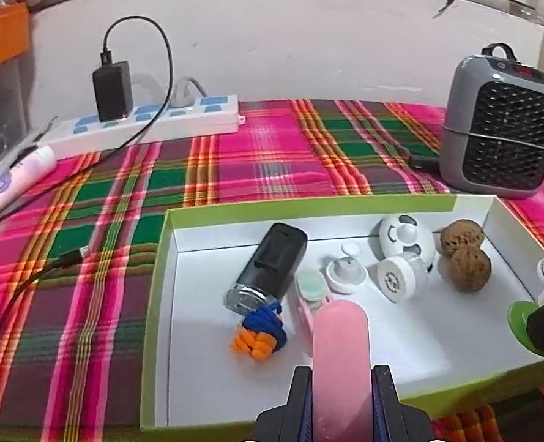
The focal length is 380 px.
- closest between the spot at column 297, row 236 and the spot at column 469, row 350: The spot at column 469, row 350
- proximity winner the spot at column 177, row 419 vs the spot at column 117, row 299: The spot at column 177, row 419
- range the spot at column 177, row 419 to the spot at column 297, row 236: 12.8 cm
- est. distance the spot at column 117, row 299 to the spot at column 338, row 160: 23.9 cm
- range to the spot at column 125, row 434: 15.0 cm
